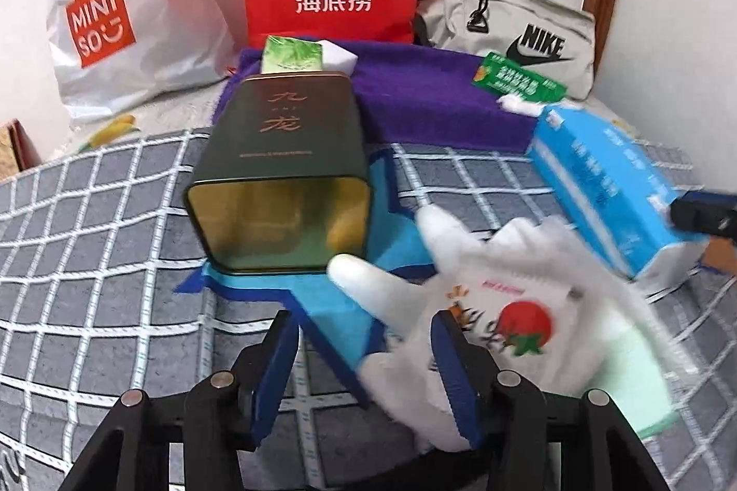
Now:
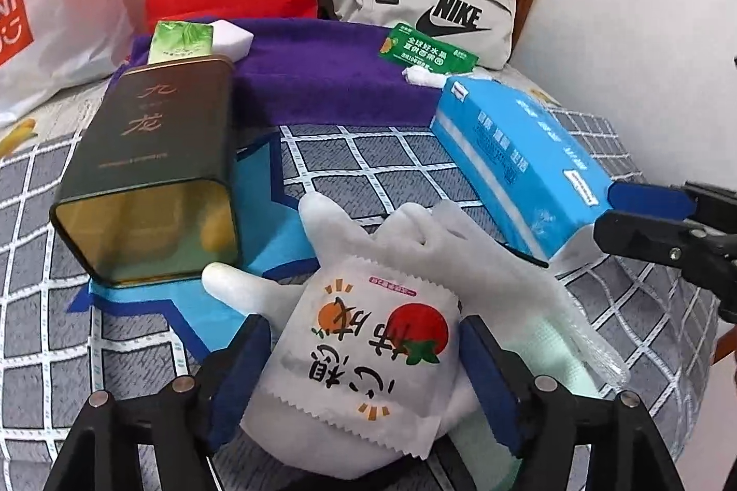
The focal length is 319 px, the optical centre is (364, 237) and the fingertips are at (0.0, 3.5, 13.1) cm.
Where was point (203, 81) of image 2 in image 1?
[332, 92]
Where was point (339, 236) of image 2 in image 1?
[457, 244]
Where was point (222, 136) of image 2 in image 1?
[360, 142]
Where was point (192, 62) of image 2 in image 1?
[315, 75]
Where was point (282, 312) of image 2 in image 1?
[405, 309]
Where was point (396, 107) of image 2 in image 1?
[493, 133]
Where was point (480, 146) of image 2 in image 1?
[574, 172]
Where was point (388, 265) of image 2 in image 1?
[500, 270]
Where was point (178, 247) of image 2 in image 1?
[300, 242]
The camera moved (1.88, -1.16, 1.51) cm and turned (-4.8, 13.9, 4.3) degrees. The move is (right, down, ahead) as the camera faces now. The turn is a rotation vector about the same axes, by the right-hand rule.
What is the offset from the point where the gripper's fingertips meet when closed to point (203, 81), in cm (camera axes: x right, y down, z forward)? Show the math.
In image 1: (332, 92)
Lens distortion: too large to triangulate
Depth ≈ 13.6 cm
Right of the camera ≈ -8.3 cm
Down from the camera ≈ -8.1 cm
Offset = (right, down, depth) − fingertips = (-8.3, -8.1, 13.6) − (0.0, 3.5, 13.1) = (-8.3, -11.6, 0.5) cm
Is that point where the fingertips would close? no
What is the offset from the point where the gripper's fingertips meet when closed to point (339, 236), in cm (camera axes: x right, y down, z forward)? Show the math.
In image 1: (457, 244)
Lens distortion: too large to triangulate
Depth ≈ 13.6 cm
Right of the camera = (x − centre x) × depth ÷ focal length = (339 − 364) × 13.6 ÷ 319 = -1.1 cm
Down from the camera = (y − centre y) × depth ÷ focal length = (236 − 237) × 13.6 ÷ 319 = 0.0 cm
Offset = (right, down, depth) − fingertips = (-1.1, 0.0, 13.6) − (0.0, 3.5, 13.1) = (-1.1, -3.5, 0.5) cm
Is that point where the fingertips would close? no
